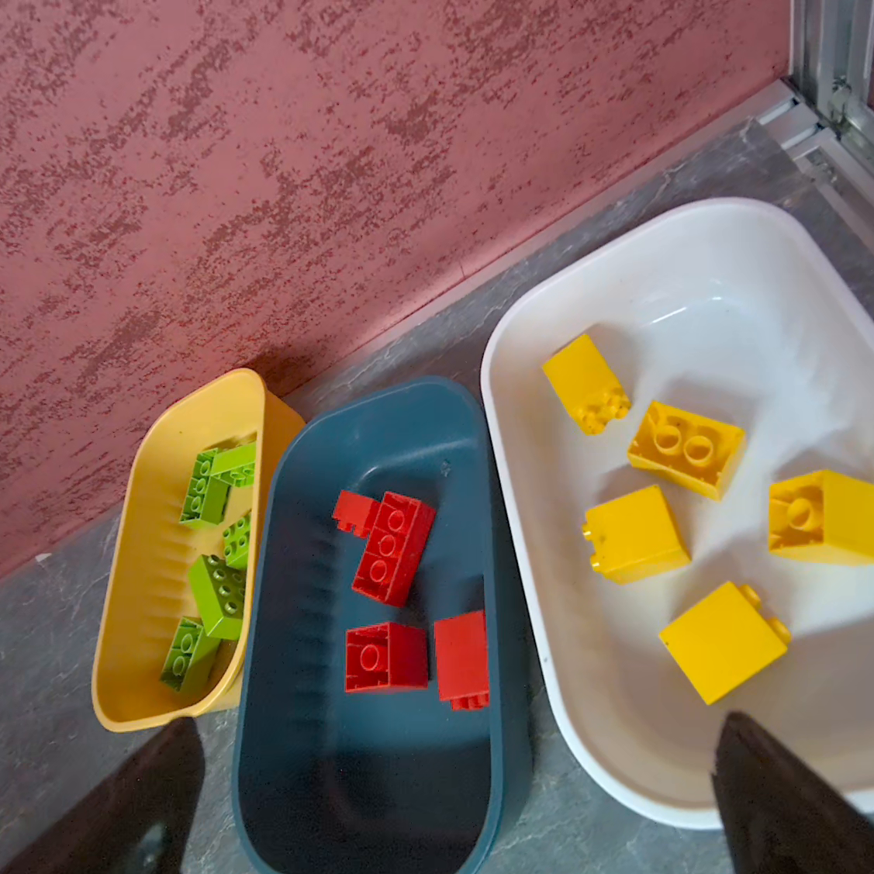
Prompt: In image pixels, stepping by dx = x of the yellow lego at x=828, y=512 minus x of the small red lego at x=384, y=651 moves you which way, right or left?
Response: Right

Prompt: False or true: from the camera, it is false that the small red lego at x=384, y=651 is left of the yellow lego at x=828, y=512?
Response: False

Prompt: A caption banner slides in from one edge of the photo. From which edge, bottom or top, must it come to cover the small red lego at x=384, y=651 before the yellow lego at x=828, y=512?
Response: Bottom

